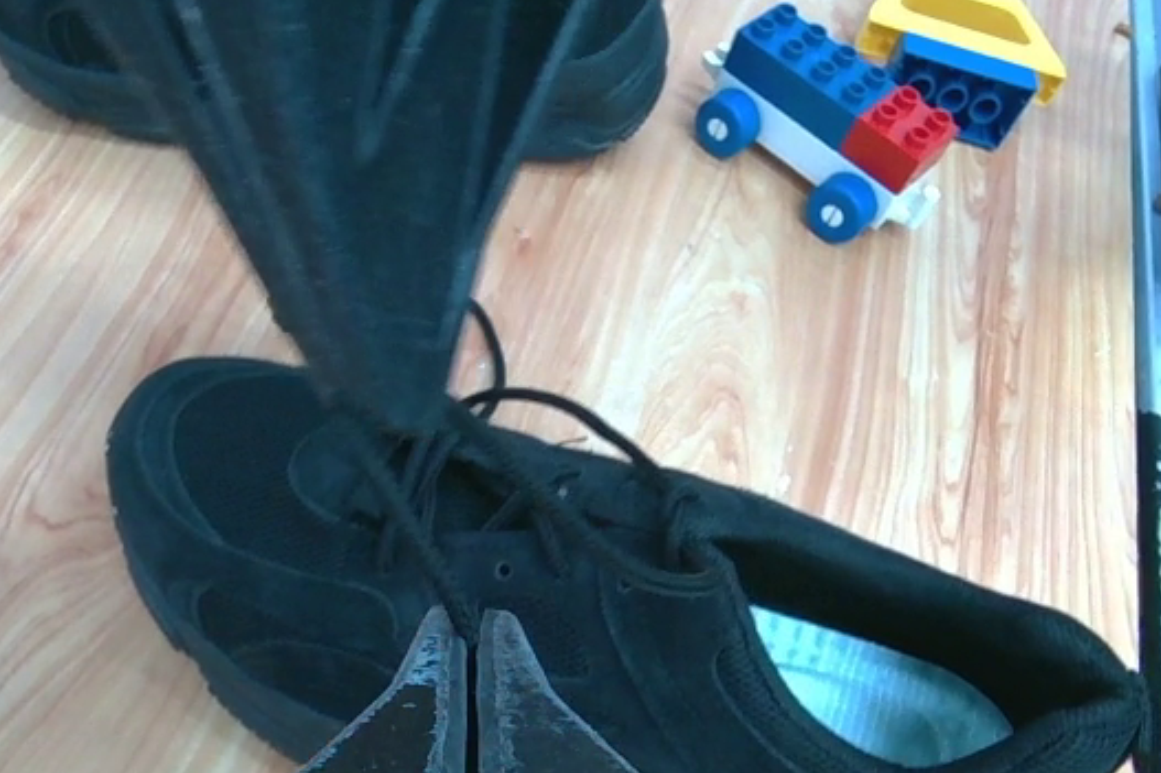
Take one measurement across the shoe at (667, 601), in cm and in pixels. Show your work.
Actual size ≈ 25.2 cm
Endpoints: (115, 508), (1140, 681)
Size in the image = √((1140 - 115)² + (681 - 508)²) = 1039 px
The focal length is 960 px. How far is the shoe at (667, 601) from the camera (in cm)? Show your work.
Distance = focal length · actual size / size in the image = 960 · 25.2 / 1039 = 23.3 cm
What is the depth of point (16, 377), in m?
0.331
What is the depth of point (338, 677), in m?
0.247
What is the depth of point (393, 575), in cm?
23.9
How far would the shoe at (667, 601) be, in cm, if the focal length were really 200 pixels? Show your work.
Distance = focal length · actual size / size in the image = 200 · 25.2 / 1039 = 4.9 cm
